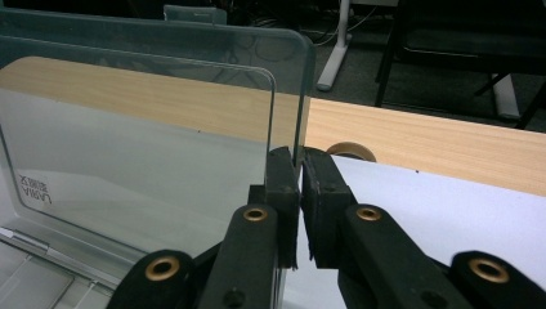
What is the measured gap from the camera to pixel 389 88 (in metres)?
1.312

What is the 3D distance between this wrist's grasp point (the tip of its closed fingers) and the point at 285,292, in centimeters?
10.4

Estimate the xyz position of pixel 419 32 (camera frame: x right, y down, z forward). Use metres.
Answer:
(0.421, -0.348, 0.798)

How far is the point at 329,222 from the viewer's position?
2.97 inches

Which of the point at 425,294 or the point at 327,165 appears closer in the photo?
the point at 425,294

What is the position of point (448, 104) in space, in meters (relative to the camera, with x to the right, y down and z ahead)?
(0.767, -0.213, 1.210)

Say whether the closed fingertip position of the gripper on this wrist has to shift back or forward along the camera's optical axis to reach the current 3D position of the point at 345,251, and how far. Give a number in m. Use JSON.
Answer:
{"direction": "back", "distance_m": 0.042}

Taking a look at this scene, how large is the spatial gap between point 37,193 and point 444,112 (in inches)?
52.83

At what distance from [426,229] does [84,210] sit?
226 mm

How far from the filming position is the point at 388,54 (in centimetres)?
86.4

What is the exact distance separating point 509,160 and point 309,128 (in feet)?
0.613

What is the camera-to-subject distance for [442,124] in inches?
11.43

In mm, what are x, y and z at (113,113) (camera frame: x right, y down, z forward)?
(-80, -20, 140)

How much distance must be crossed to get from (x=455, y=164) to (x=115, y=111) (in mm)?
276

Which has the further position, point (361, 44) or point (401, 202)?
point (361, 44)

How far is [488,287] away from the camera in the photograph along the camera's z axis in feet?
0.167

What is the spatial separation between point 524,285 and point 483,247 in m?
0.165

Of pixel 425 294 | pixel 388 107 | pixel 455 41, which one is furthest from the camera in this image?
pixel 388 107

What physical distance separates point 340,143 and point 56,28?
0.236 metres

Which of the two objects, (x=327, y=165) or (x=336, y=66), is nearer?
(x=327, y=165)

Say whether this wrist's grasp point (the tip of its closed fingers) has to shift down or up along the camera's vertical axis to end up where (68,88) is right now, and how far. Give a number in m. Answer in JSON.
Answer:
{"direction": "up", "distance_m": 0.041}

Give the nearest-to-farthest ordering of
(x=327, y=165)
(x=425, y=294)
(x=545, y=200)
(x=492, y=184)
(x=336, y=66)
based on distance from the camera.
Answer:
1. (x=425, y=294)
2. (x=327, y=165)
3. (x=545, y=200)
4. (x=492, y=184)
5. (x=336, y=66)

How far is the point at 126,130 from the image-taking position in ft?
0.463

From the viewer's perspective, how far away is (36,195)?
180 mm

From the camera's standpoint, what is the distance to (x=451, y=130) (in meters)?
0.283

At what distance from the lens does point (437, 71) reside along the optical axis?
136.4 centimetres

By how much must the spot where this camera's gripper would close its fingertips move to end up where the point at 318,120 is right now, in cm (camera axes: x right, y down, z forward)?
(4.2, -4.3, 19.7)
